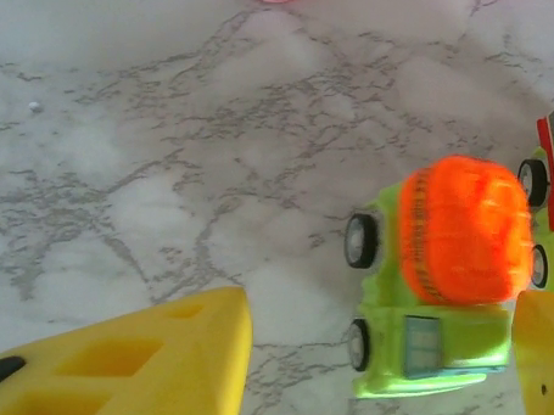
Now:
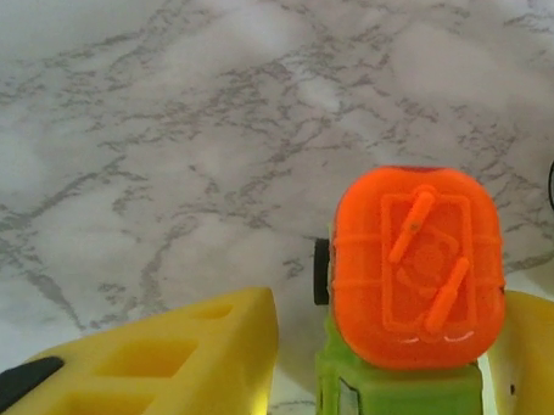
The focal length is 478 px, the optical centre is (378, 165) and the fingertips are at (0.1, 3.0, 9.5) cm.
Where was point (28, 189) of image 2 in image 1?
[105, 171]
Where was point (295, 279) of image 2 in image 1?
[317, 248]
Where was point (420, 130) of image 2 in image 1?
[418, 138]
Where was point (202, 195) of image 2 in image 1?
[244, 181]
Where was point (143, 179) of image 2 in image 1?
[197, 167]
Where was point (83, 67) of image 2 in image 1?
[150, 78]
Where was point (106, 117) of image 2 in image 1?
[168, 118]
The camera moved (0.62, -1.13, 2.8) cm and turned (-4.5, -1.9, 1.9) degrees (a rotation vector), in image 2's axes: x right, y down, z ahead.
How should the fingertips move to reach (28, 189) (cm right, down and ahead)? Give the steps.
Match in image 1: (105, 171)
Lens distortion: small
Without the rotation = (105, 171) rotated by (4.5, 1.9, -1.9) degrees = (125, 142)
Parallax in x = 125 - 28 = 97 px
Pixels from centre = 125 - 378 = -253 px
Depth = (focal length * move right - pixels from centre * move ahead) / parallax = (478 * 0.62 - (-253) * 2.8) / 97 = (296.36 - (-708.4)) / 97 = 1004.76 / 97 = 10.4 cm
Right of the camera = (x - centre x) * depth / focal length = (28 - 378) * 10.4 / 478 = -7.6 cm
Down from the camera = (y - centre y) * depth / focal length = (189 - 165) * 10.4 / 478 = 0.5 cm
Offset = (right, down, depth) - fingertips = (-7.6, 0.5, 10.4) - (0.1, 3.0, 9.5) = (-7.7, -2.5, 0.9) cm
Between the fingers? no
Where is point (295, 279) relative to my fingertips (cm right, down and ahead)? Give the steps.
Match in image 1: (317, 248)
Lens distortion: small
Without the rotation = (317, 248) rotated by (4.5, 1.9, -1.9) degrees = (336, 211)
Parallax in y = 211 - 279 = -68 px
Pixels from centre = 211 - 165 = 46 px
Depth = (focal length * move down - pixels from centre * move ahead) / parallax = (478 * (-1.13) - 46 * 2.8) / (-68) = (-540.14 - 128.8) / (-68) = -668.94 / (-68) = 9.8 cm
Right of the camera = (x - centre x) * depth / focal length = (295 - 378) * 9.8 / 478 = -1.7 cm
Down from the camera = (y - centre y) * depth / focal length = (279 - 165) * 9.8 / 478 = 2.3 cm
Offset = (right, down, depth) - fingertips = (-1.7, 2.3, 9.8) - (0.1, 3.0, 9.5) = (-1.8, -0.7, 0.3) cm
Between the fingers? maybe
